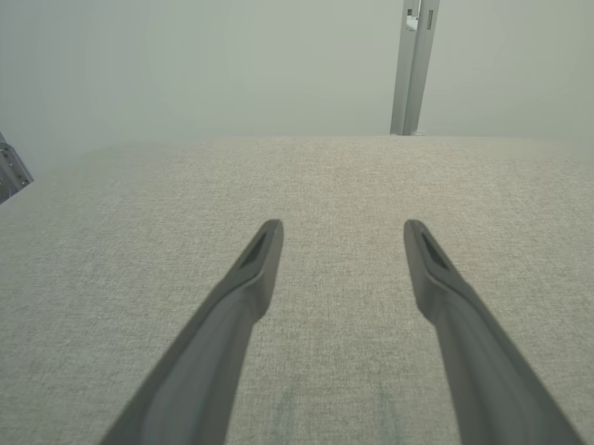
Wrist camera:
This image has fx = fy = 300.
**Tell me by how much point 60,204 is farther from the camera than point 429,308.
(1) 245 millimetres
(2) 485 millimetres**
1

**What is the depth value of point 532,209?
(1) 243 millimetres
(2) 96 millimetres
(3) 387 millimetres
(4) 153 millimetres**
1

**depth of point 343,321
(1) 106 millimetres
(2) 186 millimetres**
2

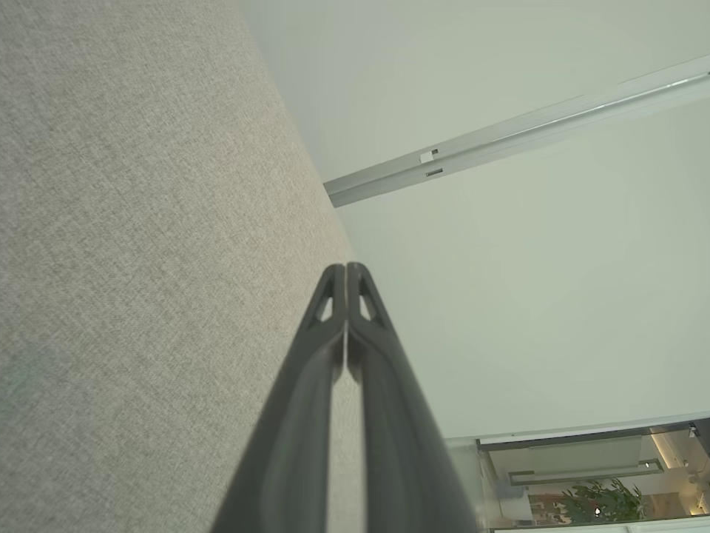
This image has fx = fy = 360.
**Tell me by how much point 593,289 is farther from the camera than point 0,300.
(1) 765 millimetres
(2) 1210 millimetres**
1

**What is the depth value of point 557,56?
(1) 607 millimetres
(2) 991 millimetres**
1

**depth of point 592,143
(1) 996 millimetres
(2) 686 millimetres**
2

